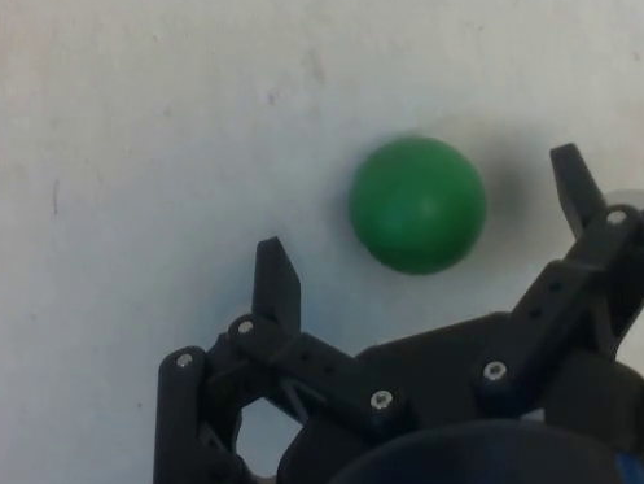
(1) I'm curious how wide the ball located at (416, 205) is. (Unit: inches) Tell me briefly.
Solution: 1.7 inches
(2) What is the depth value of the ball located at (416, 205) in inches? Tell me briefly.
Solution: Estimated at 9.4 inches.
